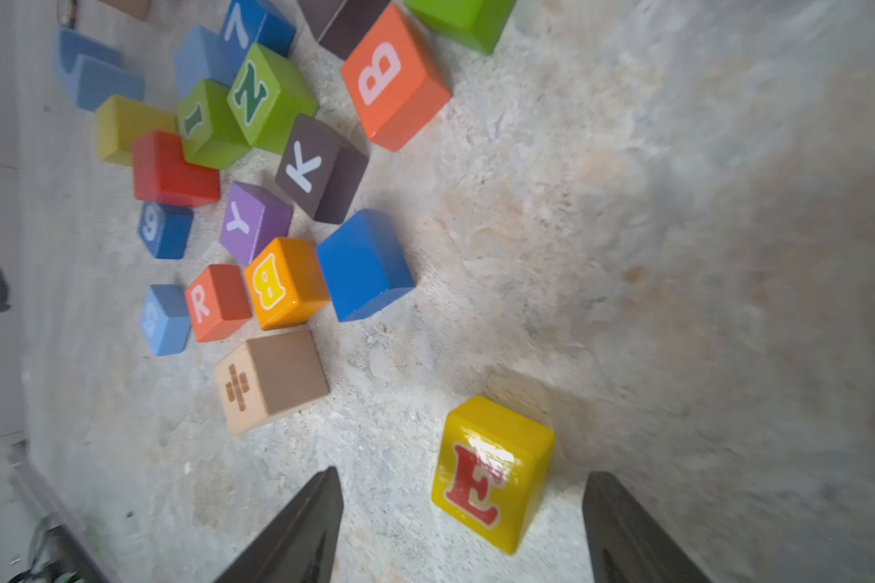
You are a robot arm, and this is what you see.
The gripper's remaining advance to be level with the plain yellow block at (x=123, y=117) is 6.3 in.
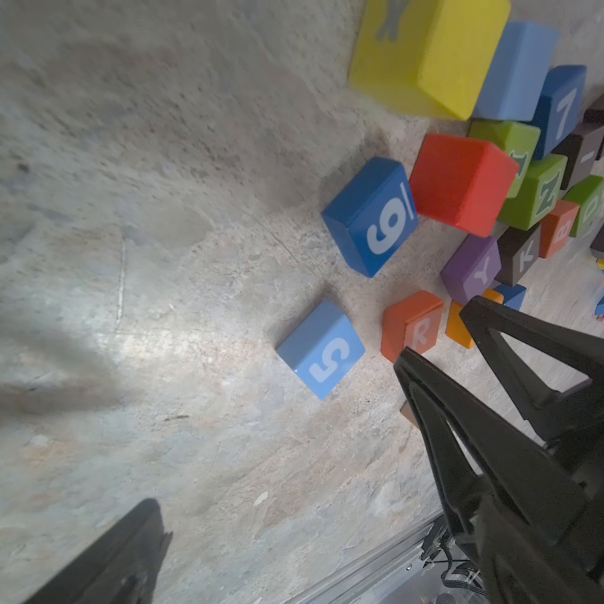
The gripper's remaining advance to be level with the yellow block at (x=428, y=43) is 1.7 in.
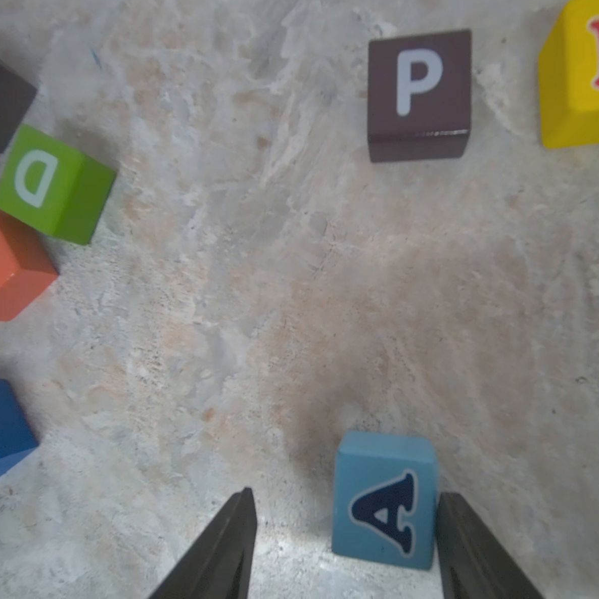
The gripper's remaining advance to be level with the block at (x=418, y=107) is 2.1 in.
